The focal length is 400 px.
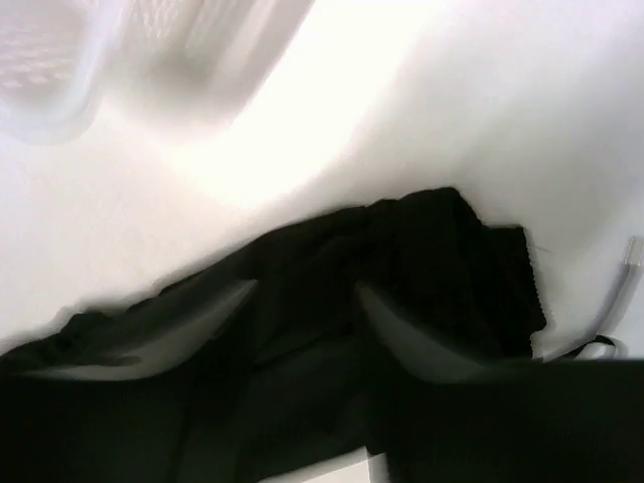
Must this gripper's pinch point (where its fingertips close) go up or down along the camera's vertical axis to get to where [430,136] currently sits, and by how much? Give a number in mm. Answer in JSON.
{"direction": "up", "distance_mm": 83}

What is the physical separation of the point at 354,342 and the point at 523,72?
0.190 m

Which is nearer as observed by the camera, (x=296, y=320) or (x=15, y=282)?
(x=296, y=320)

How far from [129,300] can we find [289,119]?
20.4cm

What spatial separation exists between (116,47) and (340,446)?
32.7 cm

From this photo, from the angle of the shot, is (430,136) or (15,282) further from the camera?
(15,282)

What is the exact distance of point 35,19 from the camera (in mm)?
263

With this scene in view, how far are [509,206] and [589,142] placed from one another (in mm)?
53

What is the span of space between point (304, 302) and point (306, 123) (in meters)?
0.115

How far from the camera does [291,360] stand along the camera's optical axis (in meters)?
0.275

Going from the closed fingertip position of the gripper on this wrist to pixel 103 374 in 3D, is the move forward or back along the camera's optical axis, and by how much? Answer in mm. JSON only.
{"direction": "back", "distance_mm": 85}

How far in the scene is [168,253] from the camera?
0.304 meters

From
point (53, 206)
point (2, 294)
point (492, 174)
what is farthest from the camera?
point (2, 294)

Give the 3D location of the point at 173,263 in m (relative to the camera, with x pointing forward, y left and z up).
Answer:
(0.306, 0.116, -0.012)

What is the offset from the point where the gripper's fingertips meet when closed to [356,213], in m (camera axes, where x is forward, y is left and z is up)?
(0.105, -0.028, 0.038)

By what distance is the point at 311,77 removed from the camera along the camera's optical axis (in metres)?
0.238

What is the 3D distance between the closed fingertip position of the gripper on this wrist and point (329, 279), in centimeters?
10.7

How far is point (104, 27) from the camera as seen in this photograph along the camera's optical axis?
255 mm

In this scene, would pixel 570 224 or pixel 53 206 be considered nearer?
pixel 570 224

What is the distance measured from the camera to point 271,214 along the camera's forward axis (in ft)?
0.900

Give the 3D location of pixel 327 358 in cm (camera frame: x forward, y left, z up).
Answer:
(27.2, -0.4, -7.7)

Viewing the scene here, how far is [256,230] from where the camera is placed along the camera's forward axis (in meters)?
0.281

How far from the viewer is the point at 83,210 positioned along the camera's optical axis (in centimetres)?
30.8

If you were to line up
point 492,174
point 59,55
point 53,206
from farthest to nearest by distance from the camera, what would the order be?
point 53,206
point 59,55
point 492,174

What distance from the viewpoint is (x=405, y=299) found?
0.244 metres

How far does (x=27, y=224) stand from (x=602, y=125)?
41.8 centimetres

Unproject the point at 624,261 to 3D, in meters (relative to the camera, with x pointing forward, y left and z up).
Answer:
(0.236, -0.183, -0.008)
